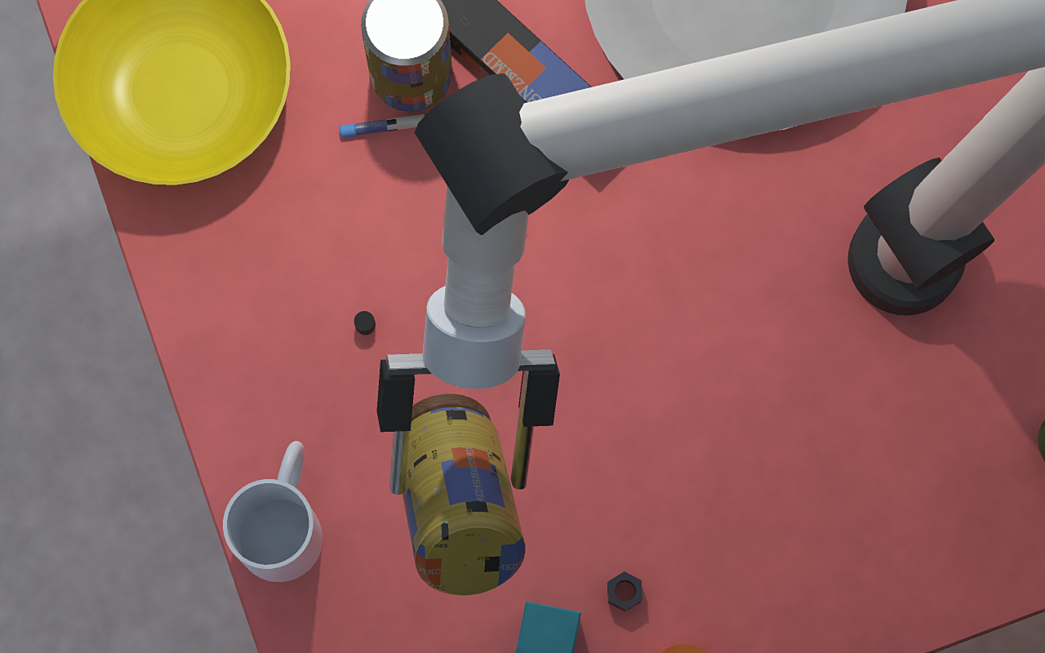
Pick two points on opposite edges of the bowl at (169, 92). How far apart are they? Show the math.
Physical size ≈ 18.0 cm
Opposite edges: (55, 92), (286, 92)
Size in pixels = 286 - 55 = 231 px
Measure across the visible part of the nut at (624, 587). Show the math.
Physical size ≈ 3.0 cm
Opposite edges: (624, 571), (624, 611)
Size in pixels = 611 - 571 = 40 px
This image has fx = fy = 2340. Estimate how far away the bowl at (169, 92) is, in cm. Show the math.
Distance = focal length · physical size / size in pixels = 2340 · 18.0 / 231 = 182.3 cm
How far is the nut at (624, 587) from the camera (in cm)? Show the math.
Distance = focal length · physical size / size in pixels = 2340 · 3.0 / 40 = 175.5 cm
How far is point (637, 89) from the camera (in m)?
1.401
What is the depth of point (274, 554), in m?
1.787
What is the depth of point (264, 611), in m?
1.782
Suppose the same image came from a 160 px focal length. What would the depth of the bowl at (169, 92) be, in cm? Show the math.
Distance = focal length · physical size / size in pixels = 160 · 18.0 / 231 = 12.5 cm
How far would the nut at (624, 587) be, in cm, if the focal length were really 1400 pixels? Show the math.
Distance = focal length · physical size / size in pixels = 1400 · 3.0 / 40 = 105.0 cm
